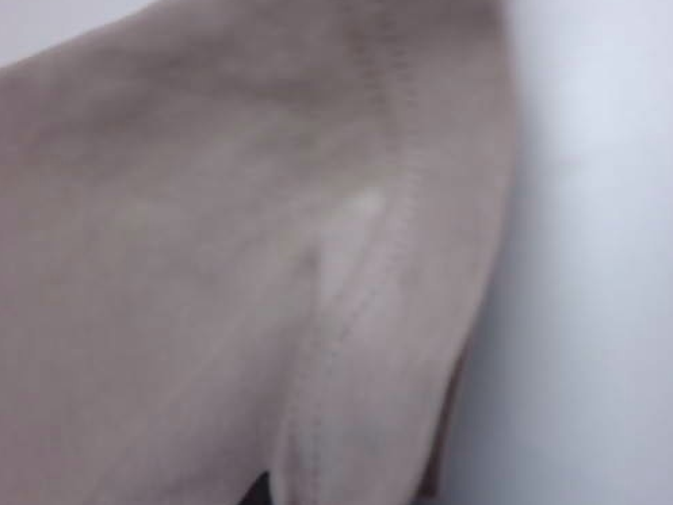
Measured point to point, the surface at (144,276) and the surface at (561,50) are 4 in apart.
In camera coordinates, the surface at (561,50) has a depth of 4 in.
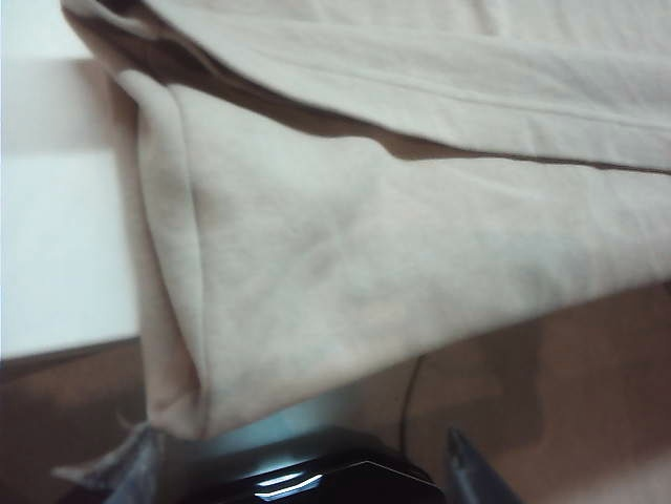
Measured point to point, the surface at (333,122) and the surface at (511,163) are 3 in apart.
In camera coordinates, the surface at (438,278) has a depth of 7 in.
